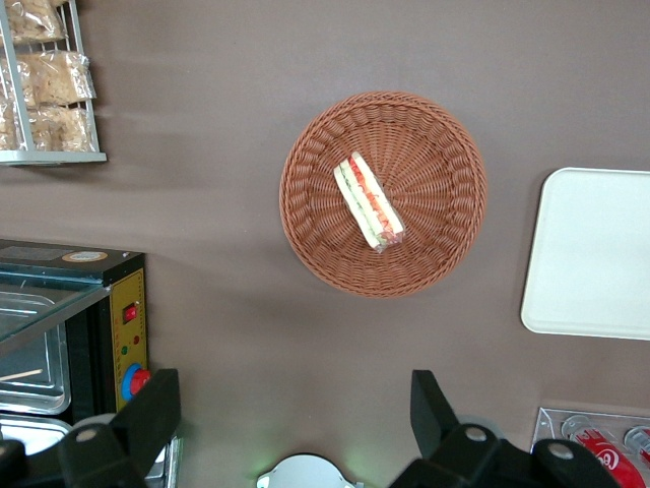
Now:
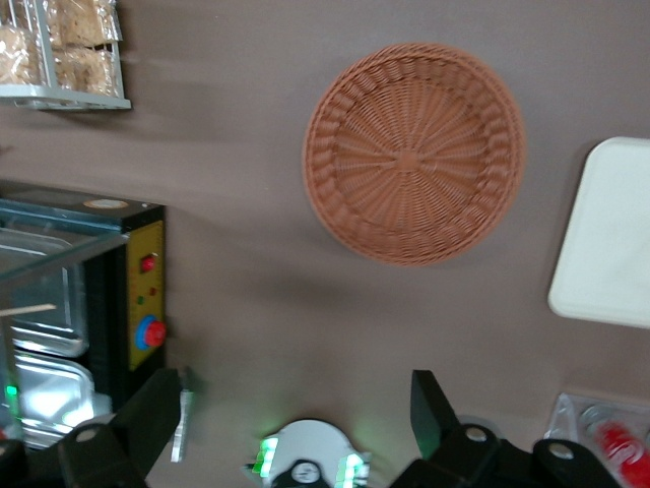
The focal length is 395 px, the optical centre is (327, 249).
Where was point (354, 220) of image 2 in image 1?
[333, 256]
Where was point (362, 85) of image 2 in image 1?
[331, 131]
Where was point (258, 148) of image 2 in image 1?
[235, 193]
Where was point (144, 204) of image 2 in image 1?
[124, 254]
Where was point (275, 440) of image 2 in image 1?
[268, 479]
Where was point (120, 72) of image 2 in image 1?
[94, 127]
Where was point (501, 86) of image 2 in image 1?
[460, 128]
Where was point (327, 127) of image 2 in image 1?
[301, 170]
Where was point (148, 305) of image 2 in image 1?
[133, 354]
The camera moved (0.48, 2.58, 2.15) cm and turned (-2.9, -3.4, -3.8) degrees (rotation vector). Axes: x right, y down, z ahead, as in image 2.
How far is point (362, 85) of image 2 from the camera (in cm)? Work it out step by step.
Same point in image 1: (331, 131)
Lens distortion: small
With the camera's turn undone = (331, 131) rotated by (2.9, 3.4, 3.8) degrees = (363, 110)
Shift in y = 110 - 85 = 25 px
Pixels from centre = 110 - 249 = -139 px
Depth = (focal length * move down - pixels from centre * move ahead) / shift = (395 * 2.58 - (-139) * 2.15) / 25 = (1019.1 - (-298.85)) / 25 = 1317.95 / 25 = 52.7 cm
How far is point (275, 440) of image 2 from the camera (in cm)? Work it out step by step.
Same point in image 1: (268, 479)
Lens distortion: small
With the camera's turn undone = (268, 479) rotated by (2.9, 3.4, 3.8) degrees = (279, 448)
Shift in y = 448 - 440 = 8 px, too small to triangulate
Depth by eye ~ 71.1 cm
